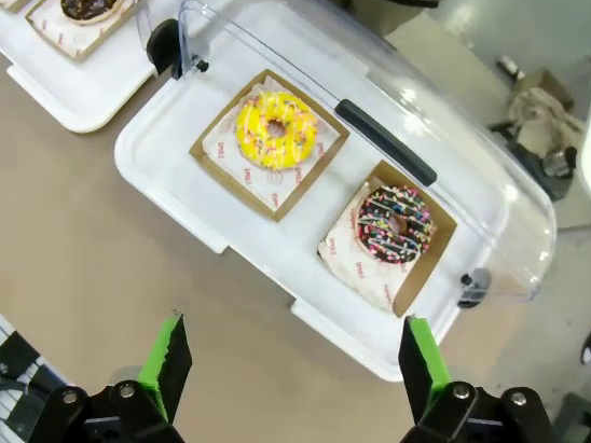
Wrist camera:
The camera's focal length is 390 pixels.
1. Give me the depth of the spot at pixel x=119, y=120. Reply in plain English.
Depth: 43.7 centimetres.
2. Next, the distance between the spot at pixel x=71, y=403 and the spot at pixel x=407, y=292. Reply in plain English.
Straight line: 42.9 centimetres.
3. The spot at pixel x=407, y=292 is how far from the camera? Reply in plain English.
Its depth is about 46.2 centimetres.
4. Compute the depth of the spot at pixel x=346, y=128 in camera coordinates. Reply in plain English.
The camera is 45.5 centimetres from the spot at pixel x=346, y=128.
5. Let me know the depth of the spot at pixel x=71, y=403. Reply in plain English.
Around 8.1 centimetres.
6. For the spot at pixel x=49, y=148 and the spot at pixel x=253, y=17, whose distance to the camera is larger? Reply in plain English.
The spot at pixel x=49, y=148.
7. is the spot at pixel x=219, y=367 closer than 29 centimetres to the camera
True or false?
false
